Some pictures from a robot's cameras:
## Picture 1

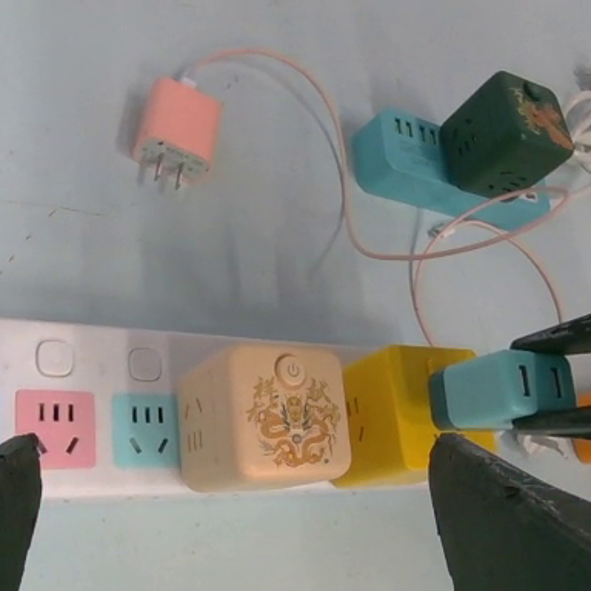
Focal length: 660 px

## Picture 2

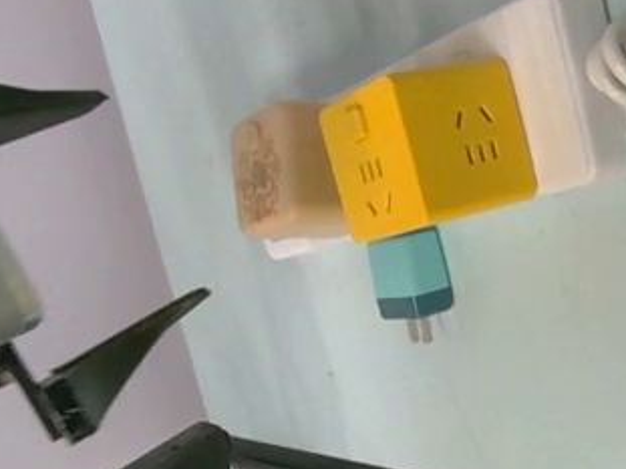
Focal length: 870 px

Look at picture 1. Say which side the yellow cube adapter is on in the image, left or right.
right
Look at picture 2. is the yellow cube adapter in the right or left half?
right
